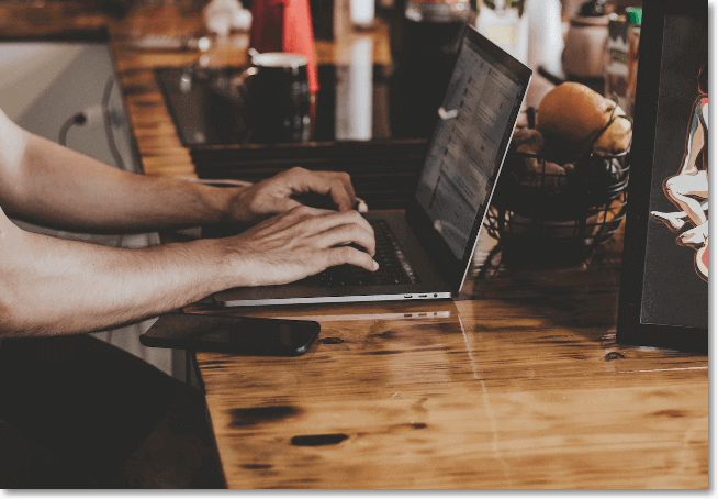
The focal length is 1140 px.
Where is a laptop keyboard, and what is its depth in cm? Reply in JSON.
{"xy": [384, 259], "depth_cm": 113.6}
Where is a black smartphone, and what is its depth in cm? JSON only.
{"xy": [232, 334], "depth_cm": 97.9}
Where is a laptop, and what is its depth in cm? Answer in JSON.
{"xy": [435, 198], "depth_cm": 116.5}
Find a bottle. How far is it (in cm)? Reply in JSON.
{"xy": [632, 54], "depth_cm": 137.6}
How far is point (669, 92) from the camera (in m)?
0.961
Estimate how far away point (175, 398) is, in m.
1.220
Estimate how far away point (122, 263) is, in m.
1.048
